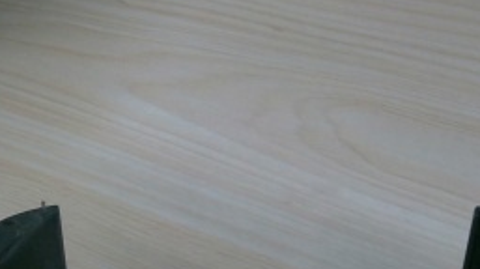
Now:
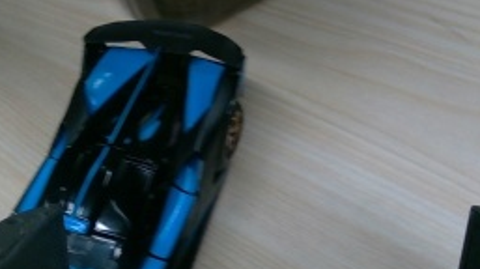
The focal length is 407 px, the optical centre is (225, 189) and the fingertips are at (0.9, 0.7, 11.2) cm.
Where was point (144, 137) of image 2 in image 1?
out of view
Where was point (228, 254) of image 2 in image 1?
out of view
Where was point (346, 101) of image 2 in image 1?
[17, 64]
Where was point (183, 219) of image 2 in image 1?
out of view
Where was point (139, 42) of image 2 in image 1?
out of view
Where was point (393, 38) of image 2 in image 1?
[68, 9]
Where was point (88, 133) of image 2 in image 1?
out of view
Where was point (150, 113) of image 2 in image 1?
out of view
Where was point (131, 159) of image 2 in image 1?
out of view
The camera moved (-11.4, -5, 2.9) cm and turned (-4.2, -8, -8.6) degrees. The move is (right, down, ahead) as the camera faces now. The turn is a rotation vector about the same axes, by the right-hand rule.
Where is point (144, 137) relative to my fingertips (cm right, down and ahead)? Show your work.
Same point in image 1: out of view, so can't triangulate
Depth by eye: about 14.3 cm
Right of the camera = (x - centre x) * depth / focal length = (144 - 225) * 14.3 / 407 = -2.8 cm
Down from the camera = (y - centre y) * depth / focal length = (137 - 189) * 14.3 / 407 = -1.8 cm
From the fingertips = (right, down, depth) - fingertips = (-2.8, -1.8, 14.3) - (0.9, 0.7, 11.2) = (-3.7, -2.5, 3.1) cm
Is that point where the fingertips would close? no
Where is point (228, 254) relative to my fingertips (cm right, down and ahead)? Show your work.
Same point in image 1: out of view, so can't triangulate
Depth by eye: about 15.2 cm
Right of the camera = (x - centre x) * depth / focal length = (228 - 225) * 15.2 / 407 = 0.1 cm
Down from the camera = (y - centre y) * depth / focal length = (254 - 189) * 15.2 / 407 = 2.4 cm
From the fingertips = (right, down, depth) - fingertips = (0.1, 2.4, 15.2) - (0.9, 0.7, 11.2) = (-0.8, 1.7, 4.0) cm
Is that point where the fingertips would close? no
